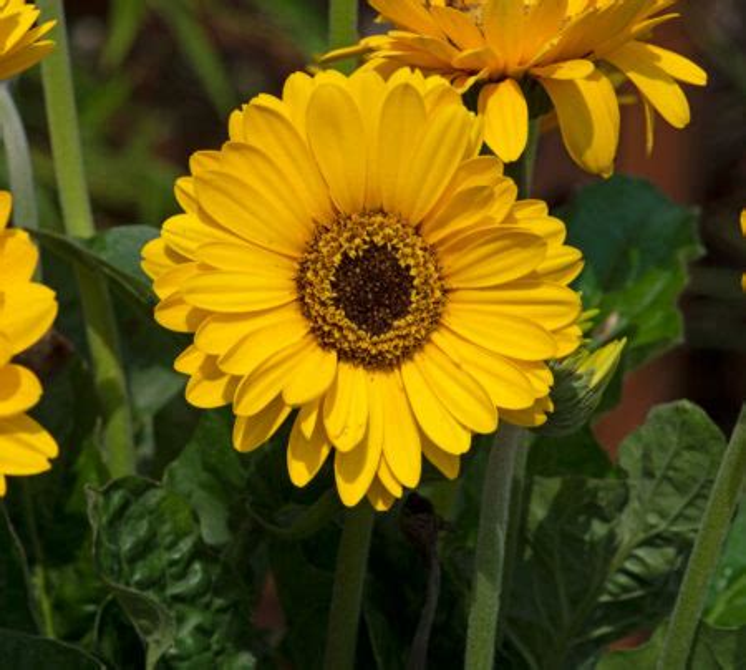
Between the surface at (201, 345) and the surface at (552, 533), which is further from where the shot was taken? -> the surface at (552, 533)
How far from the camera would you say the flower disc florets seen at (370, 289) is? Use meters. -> 0.582 metres
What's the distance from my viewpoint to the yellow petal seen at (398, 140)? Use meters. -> 0.545 metres
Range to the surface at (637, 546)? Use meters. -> 0.670 metres
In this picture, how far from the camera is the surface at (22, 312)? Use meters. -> 0.525 metres
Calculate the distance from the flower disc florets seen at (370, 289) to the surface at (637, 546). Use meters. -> 0.129 metres
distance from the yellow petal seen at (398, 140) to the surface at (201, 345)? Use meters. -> 0.059 metres
